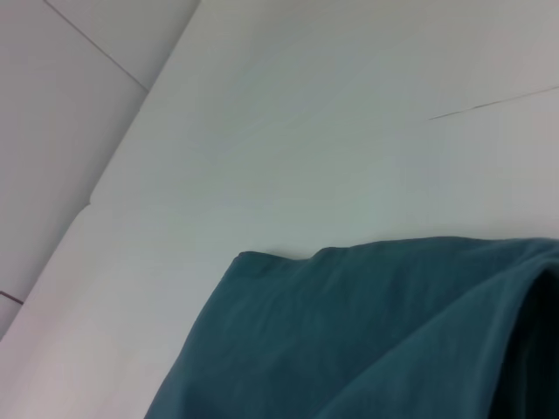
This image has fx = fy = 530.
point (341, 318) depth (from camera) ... 32.6 cm.
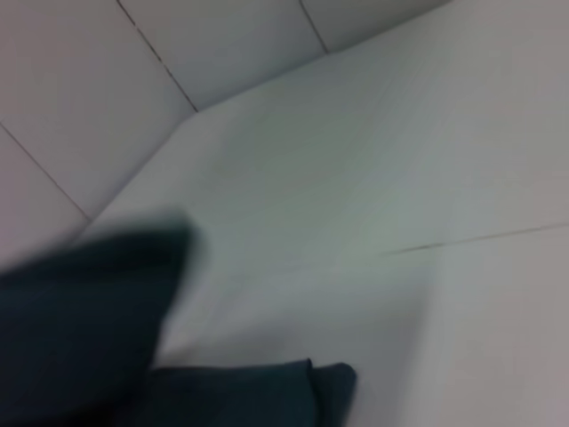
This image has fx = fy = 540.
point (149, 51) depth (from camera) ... 118.2 cm.
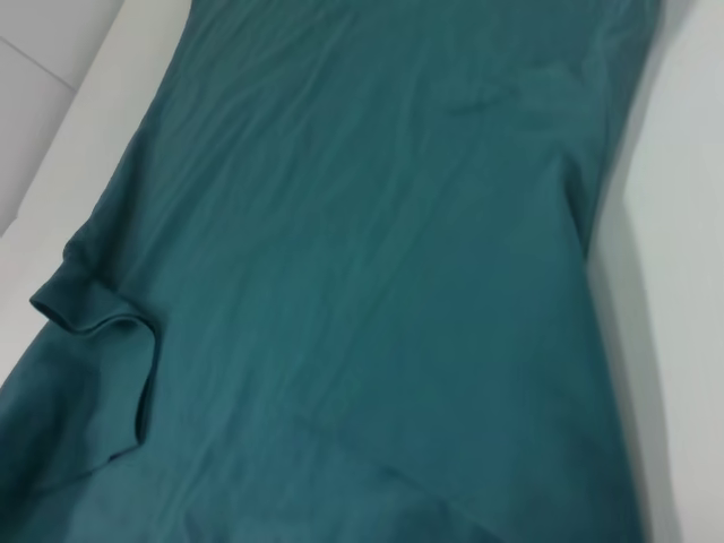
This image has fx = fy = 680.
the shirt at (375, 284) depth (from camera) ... 34.2 cm.
